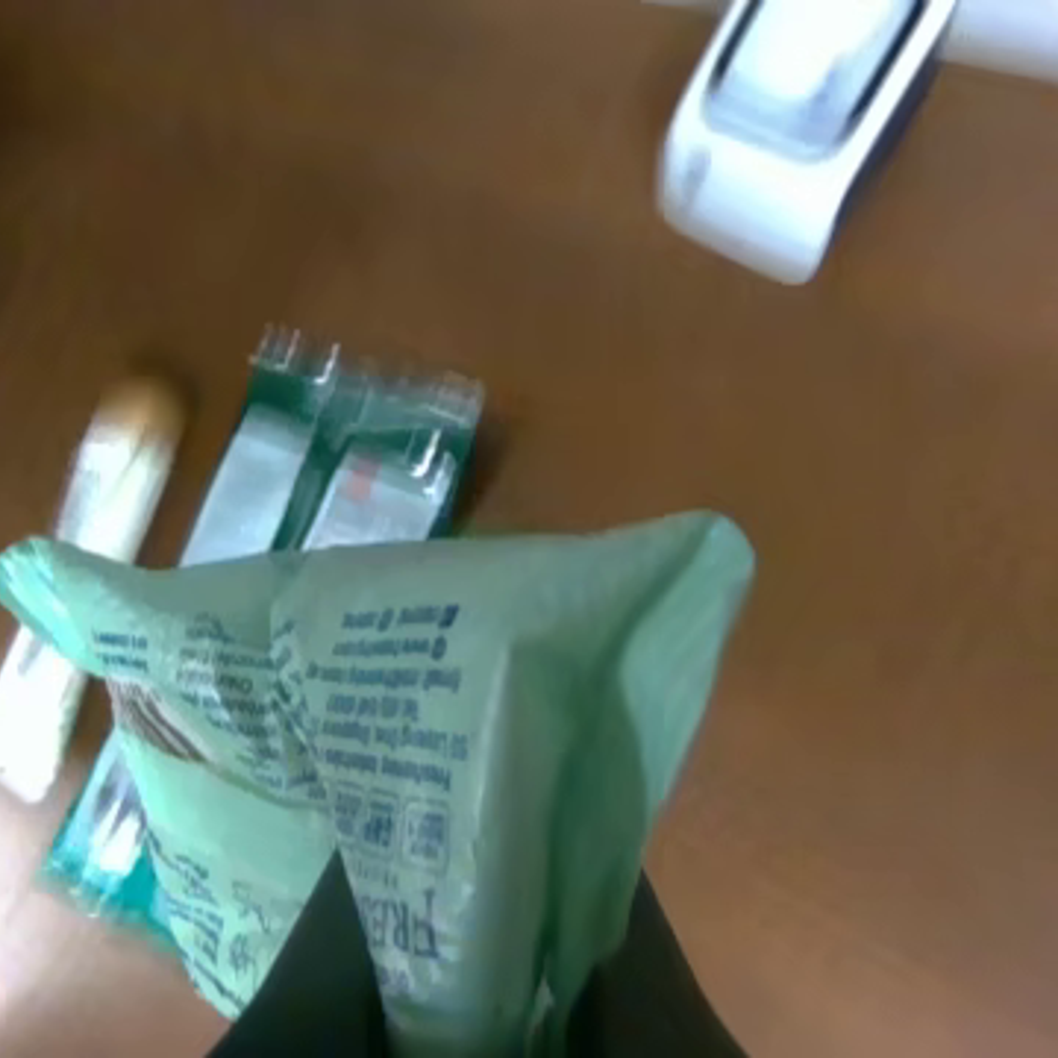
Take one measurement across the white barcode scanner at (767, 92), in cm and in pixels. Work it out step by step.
Real span ≈ 9.2 cm
Edges: (704, 60), (885, 151)
Apparent span = √((885 − 704)² + (151 − 60)²) = 203 px
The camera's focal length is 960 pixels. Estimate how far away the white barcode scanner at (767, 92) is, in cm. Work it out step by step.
Distance = focal length × real span / apparent span = 960 × 9.2 / 203 = 43.5 cm
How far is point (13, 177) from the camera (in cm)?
65.0
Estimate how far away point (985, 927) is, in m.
0.380
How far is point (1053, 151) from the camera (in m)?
0.455
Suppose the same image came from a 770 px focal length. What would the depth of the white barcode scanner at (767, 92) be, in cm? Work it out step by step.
Distance = focal length × real span / apparent span = 770 × 9.2 / 203 = 34.9 cm
